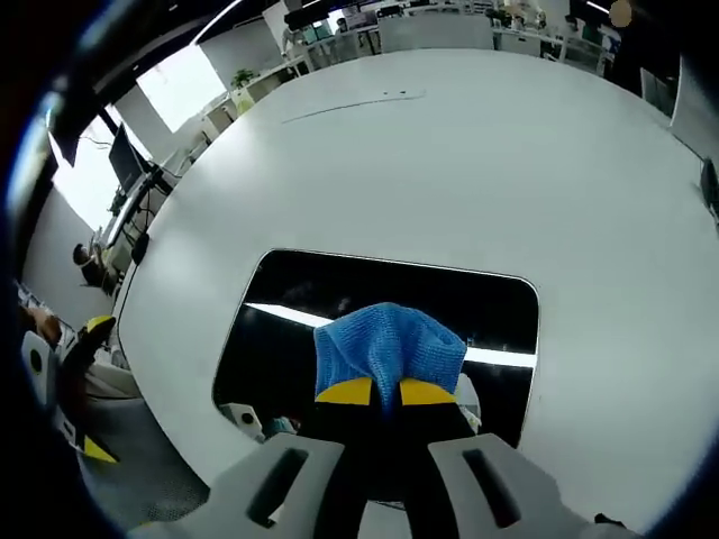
Query: What's the z-distance of the blue cleaning cloth @ (x=389, y=345) from the camera? Measure in cm.
Result: 10 cm
Query: What's the z-distance of point (x=299, y=282) from the camera? Measure in cm.
Result: 18 cm
Query: I'm checking: point (x=289, y=90) further than 100 cm from the camera?
Result: nope
